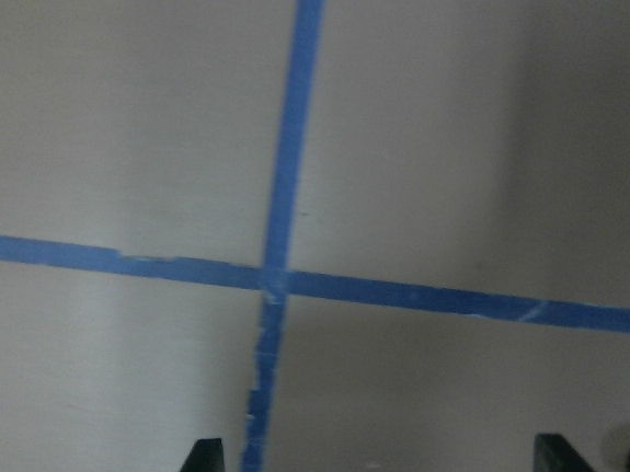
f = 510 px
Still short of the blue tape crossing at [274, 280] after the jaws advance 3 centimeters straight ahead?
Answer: yep
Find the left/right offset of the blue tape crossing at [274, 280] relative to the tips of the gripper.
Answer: 38 millimeters to the left
